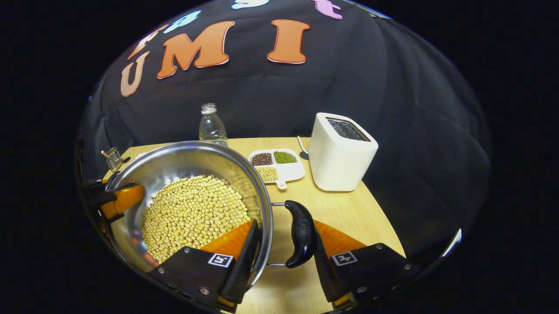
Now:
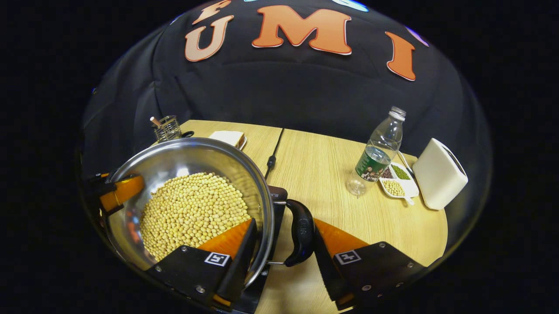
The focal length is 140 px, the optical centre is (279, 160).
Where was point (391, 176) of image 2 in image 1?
[269, 162]
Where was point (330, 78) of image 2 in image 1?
[215, 89]
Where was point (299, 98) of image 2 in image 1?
[196, 112]
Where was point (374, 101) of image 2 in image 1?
[261, 97]
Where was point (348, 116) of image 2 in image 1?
[240, 116]
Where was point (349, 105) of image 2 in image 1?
[237, 107]
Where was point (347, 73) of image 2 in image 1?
[229, 79]
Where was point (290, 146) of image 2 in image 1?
hidden
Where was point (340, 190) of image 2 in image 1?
hidden
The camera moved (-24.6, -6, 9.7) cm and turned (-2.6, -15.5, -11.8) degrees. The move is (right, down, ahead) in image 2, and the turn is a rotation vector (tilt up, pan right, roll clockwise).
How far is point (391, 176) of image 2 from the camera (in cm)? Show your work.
In image 1: (269, 162)
Lens distortion: too large to triangulate
Estimated depth ~ 31.5 cm
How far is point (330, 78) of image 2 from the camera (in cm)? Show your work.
In image 1: (215, 89)
Lens distortion: too large to triangulate
Estimated depth ~ 40.5 cm
